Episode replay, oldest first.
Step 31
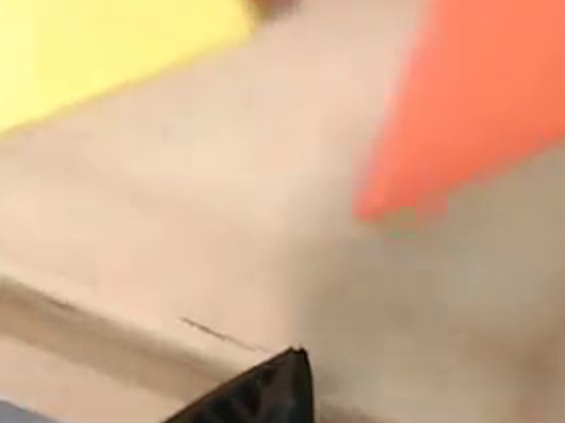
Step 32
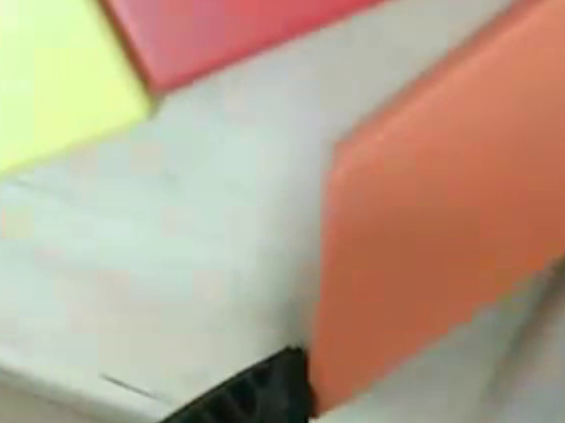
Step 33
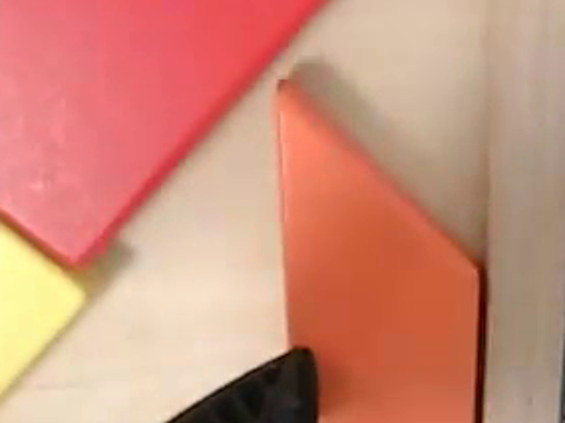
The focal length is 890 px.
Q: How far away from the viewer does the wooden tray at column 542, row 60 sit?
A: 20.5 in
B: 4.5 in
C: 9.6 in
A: B
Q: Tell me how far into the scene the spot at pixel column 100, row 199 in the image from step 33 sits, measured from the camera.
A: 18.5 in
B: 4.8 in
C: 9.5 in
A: B
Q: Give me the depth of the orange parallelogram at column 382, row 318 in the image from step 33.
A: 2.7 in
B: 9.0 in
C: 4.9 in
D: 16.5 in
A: C
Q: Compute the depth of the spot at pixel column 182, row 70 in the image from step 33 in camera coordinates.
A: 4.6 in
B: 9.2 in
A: A
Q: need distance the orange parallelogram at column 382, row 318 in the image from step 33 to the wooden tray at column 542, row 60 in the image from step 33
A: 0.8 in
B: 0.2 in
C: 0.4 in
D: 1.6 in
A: D
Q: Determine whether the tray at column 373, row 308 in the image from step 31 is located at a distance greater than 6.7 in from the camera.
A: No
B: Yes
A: A
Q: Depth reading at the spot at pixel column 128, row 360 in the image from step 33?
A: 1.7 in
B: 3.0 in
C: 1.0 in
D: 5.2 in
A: D
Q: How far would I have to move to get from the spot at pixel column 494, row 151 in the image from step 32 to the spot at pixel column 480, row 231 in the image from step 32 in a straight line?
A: 0.4 in
